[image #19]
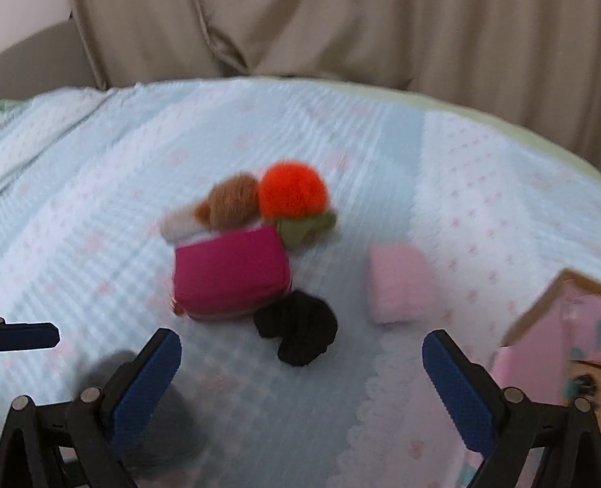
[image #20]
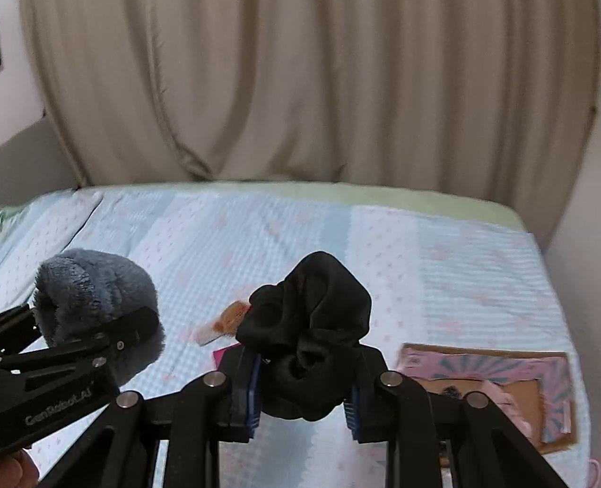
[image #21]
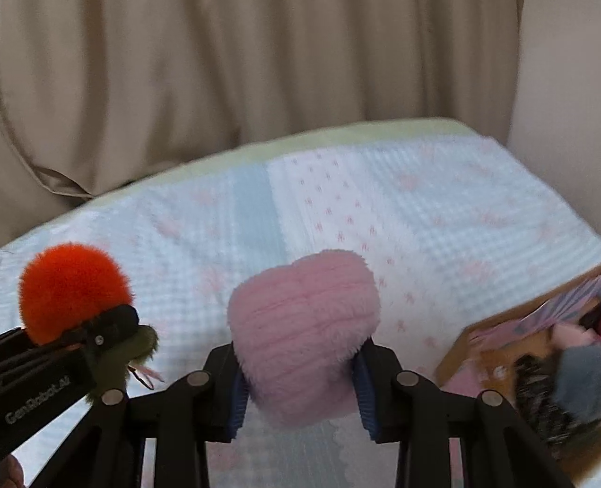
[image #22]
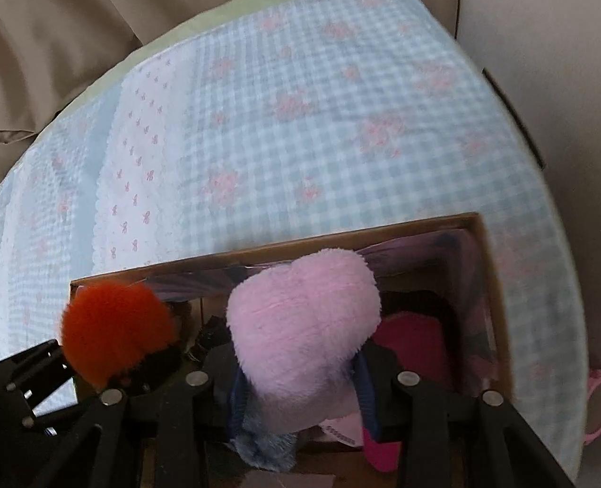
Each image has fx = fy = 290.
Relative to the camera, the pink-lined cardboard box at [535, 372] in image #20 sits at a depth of 33 cm.
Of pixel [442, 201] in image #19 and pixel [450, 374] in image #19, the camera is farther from pixel [442, 201] in image #19.
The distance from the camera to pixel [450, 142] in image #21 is 54 cm.
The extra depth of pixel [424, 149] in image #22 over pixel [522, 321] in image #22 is 6 cm.
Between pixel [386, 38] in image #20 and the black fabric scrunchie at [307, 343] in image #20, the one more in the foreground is the black fabric scrunchie at [307, 343] in image #20.
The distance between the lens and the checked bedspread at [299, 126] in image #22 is 28 cm.
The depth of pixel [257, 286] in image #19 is 22 cm.
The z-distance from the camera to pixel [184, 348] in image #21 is 31 cm.
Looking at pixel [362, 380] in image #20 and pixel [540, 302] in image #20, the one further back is pixel [540, 302] in image #20.
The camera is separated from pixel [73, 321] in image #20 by 11 cm.
